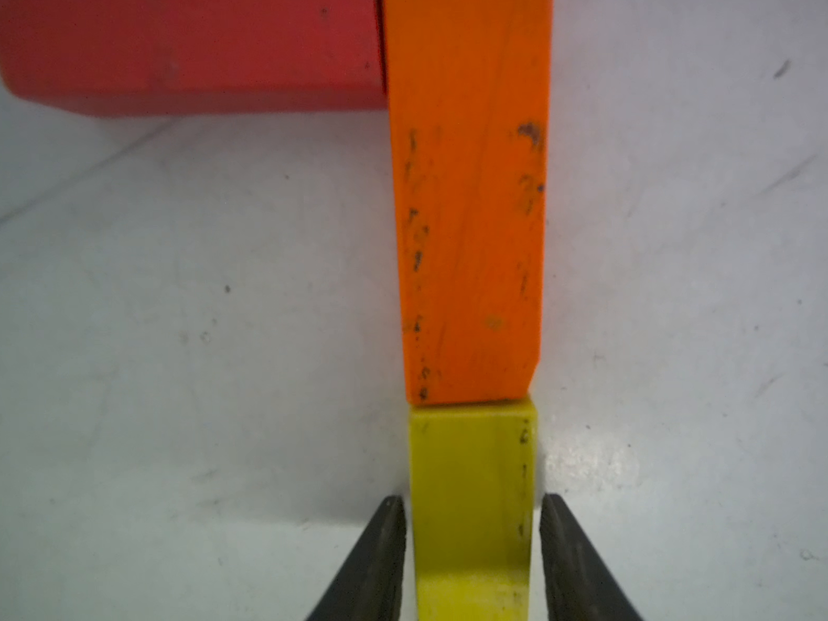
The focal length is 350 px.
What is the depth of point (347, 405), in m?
0.085
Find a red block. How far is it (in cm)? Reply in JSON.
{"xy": [188, 47], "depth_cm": 5.3}
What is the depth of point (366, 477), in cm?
9.1
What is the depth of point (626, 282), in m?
0.082
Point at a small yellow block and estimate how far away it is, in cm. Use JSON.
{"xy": [469, 472], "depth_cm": 7.6}
